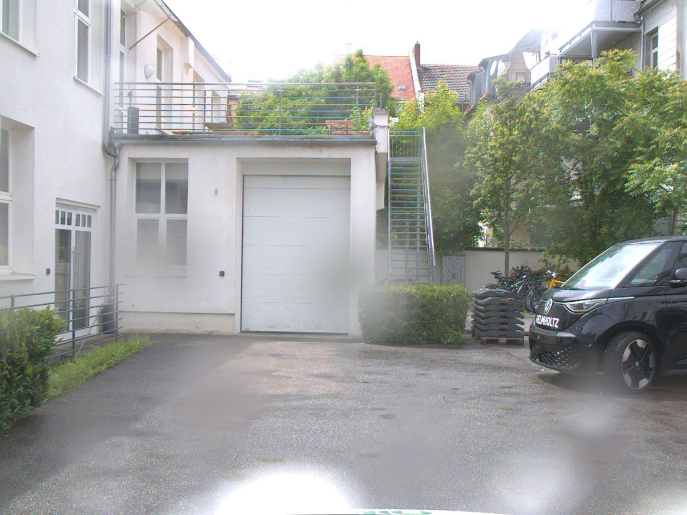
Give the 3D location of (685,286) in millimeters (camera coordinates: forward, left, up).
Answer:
(8498, -4187, -339)

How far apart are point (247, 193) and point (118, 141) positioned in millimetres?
2926

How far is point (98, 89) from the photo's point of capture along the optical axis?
14.6 m

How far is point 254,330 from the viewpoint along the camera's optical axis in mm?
15504

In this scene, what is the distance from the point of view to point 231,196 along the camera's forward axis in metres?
14.9

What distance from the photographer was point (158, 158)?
15039 millimetres

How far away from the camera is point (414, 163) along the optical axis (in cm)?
2262

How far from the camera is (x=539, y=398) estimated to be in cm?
794

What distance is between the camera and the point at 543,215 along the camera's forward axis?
26.1 m

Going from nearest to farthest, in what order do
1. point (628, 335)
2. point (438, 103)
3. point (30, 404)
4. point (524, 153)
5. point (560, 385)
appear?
point (30, 404)
point (628, 335)
point (560, 385)
point (524, 153)
point (438, 103)

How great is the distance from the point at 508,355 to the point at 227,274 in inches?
249

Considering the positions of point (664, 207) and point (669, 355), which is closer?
point (669, 355)

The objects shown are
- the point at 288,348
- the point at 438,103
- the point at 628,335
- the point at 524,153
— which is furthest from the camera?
the point at 438,103

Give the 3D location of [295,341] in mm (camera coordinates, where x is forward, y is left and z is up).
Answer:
(12620, 882, -1462)

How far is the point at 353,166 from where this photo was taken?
14.7 metres

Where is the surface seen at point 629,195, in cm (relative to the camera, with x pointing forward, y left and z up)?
(2099, -863, 180)

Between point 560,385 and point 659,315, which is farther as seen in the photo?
point 560,385

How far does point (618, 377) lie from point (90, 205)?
414 inches

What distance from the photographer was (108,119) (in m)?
14.7

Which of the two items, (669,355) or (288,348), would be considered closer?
(669,355)

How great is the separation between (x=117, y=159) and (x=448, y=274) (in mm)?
13739

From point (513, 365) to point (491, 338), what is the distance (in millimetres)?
2794

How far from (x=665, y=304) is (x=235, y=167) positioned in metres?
9.26
